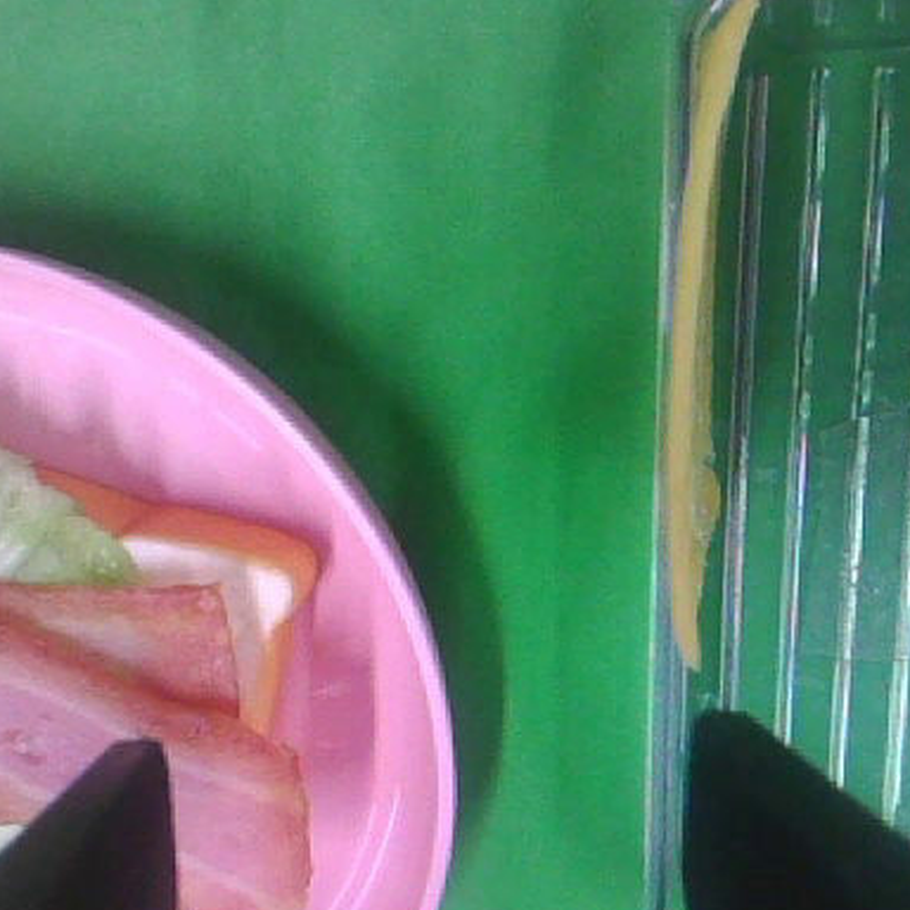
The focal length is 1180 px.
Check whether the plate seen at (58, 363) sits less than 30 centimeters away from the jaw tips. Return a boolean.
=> True
